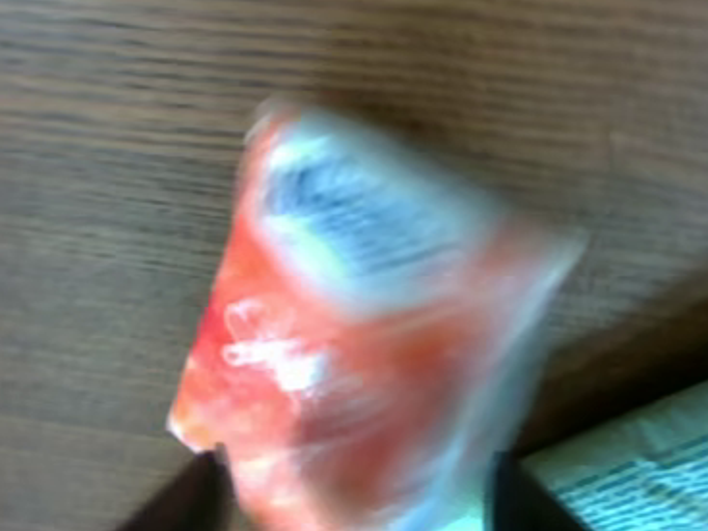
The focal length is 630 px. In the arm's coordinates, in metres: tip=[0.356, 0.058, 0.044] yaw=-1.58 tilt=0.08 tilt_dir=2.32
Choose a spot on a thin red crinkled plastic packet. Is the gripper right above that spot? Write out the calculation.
Thin red crinkled plastic packet: pixel (359, 377)
Going straight down, the gripper lands at: (371, 294)
Error right in the picture: about 0.001 m
Error up in the picture: about 0.013 m, after correcting for the viewing angle (in raw pixels, the point is below the landing spot)
Picture right, in the arm's axes = (cos(yaw), sin(yaw)) = (cos(-1.58), sin(-1.58)) = (-0.009, -1.000)
Picture up, in the arm's axes = (-sin(yaw), cos(yaw)) = (1.000, -0.009)
Move = error right * picture right + error up * picture up = 0.001 * (-0.009, -1.000) + 0.013 * (1.000, -0.009) = (0.013, -0.001) m
Target = tip + move = (0.356, 0.058) + (0.013, -0.001) = (0.369, 0.057) m
Distance to move = sqrt(0.013^2 + (-0.001)^2) = 0.013 m
Lined up (within 0.02 m)? 0.013 < 0.02, so yes
